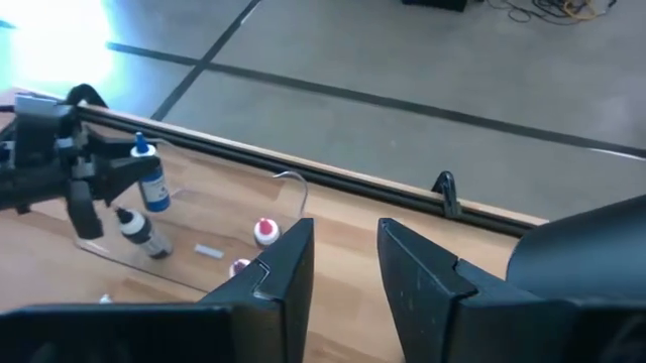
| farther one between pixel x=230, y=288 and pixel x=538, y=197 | pixel x=538, y=197 |
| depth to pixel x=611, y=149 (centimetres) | 164 |
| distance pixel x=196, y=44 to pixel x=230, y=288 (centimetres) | 242 |
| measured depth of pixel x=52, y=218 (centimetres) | 51 |
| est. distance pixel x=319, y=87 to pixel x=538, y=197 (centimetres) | 125 |
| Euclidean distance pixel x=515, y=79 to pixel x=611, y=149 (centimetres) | 62 |
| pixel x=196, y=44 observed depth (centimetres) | 215 |
